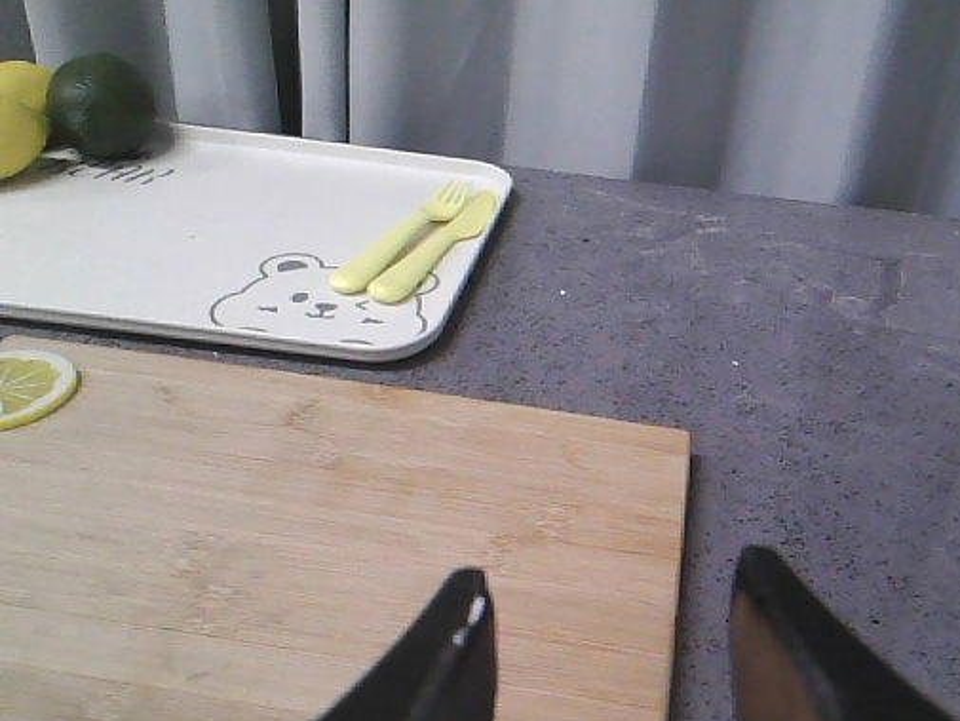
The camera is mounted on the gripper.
Question: If the camera pans steadily, which direction, right or left, keeps the wooden cutting board at pixel (x=225, y=535) in view the longest?
Answer: left

Question: With pixel columns counted from the left edge, is the centre column minus the wooden cutting board at pixel (x=225, y=535)'s column positive or negative?
Answer: positive

